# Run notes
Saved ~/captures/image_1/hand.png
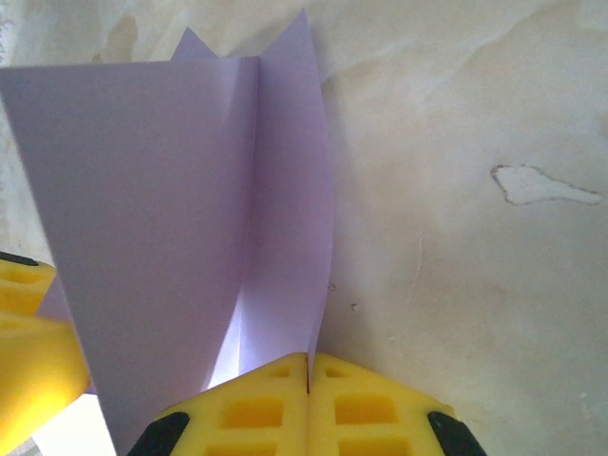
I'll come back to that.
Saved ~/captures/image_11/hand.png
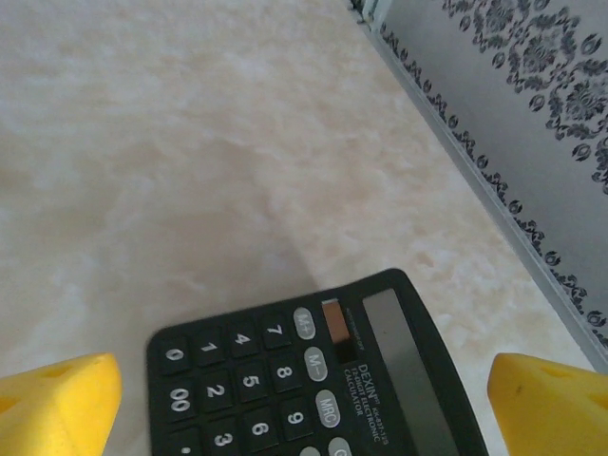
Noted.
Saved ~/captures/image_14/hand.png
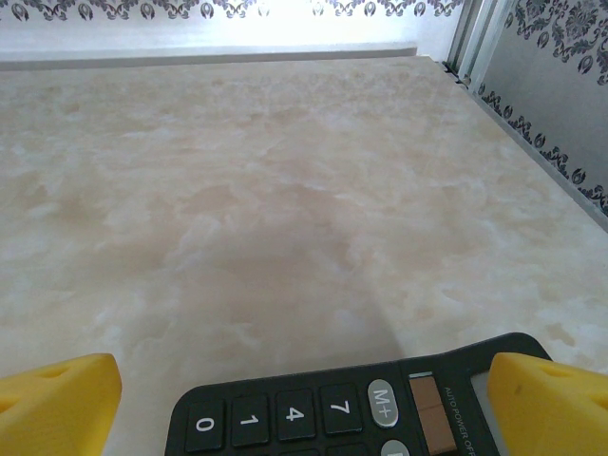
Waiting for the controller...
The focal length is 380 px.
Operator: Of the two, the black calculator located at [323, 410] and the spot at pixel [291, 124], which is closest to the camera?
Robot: Looks like the black calculator located at [323, 410].
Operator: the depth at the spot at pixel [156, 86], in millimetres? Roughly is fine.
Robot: 358 mm, roughly.
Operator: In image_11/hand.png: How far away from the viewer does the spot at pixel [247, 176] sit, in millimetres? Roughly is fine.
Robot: Roughly 276 mm.
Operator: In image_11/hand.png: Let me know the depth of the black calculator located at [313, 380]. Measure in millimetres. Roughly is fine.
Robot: Looks like 186 mm.
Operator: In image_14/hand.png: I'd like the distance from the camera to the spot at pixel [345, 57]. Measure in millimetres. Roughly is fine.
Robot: I'd say 437 mm.
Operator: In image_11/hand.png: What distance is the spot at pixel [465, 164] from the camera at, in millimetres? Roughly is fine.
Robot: Depth: 347 mm.
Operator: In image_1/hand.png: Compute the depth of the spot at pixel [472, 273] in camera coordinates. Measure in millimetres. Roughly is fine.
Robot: 72 mm, roughly.
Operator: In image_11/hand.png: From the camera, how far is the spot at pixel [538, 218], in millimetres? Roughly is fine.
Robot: Estimated at 347 mm.
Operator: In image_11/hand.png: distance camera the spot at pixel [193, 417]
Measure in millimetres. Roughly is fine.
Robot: 175 mm, roughly.
